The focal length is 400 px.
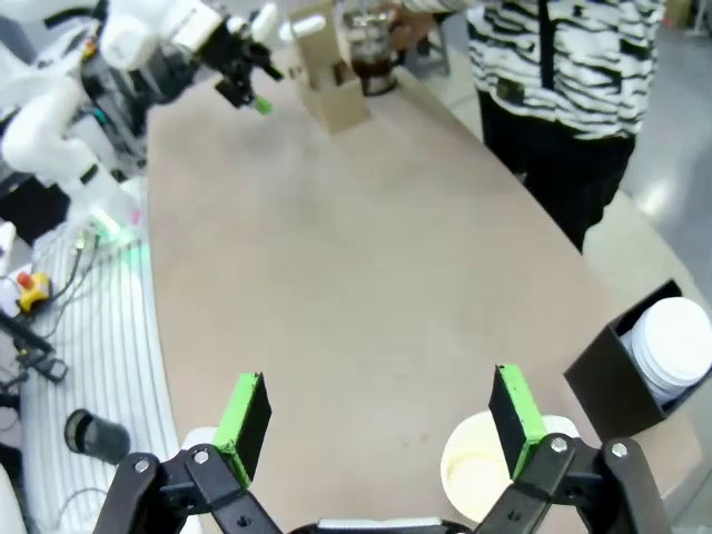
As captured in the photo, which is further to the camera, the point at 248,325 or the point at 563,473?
the point at 248,325

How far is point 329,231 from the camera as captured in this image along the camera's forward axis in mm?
602

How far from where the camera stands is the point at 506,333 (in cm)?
47.8

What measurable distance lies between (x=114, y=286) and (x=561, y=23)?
38.10 inches

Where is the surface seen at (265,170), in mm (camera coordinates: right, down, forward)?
(-164, -189, 700)

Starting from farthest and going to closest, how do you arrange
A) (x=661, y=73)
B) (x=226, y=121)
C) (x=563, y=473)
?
(x=661, y=73)
(x=226, y=121)
(x=563, y=473)

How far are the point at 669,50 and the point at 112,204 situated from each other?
13.475 feet

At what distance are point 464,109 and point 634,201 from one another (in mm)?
1053

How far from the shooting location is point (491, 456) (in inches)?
15.68

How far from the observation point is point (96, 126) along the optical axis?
6.318ft

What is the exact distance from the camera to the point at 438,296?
519 millimetres

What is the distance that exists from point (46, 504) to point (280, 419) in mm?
594

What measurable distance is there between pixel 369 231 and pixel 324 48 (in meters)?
0.375

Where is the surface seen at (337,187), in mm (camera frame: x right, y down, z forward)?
(-31, -144, 650)

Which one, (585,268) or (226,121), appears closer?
(585,268)

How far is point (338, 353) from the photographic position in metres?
0.498

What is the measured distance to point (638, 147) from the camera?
177.1 centimetres

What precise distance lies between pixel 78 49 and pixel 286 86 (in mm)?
2019

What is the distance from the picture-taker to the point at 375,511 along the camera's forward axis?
389mm

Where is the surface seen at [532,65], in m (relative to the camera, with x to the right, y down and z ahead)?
(0.251, -0.300, 0.485)

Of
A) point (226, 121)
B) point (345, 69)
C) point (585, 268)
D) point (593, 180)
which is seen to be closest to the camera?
point (585, 268)

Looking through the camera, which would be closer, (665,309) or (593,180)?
(665,309)

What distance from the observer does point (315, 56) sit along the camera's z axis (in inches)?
26.44
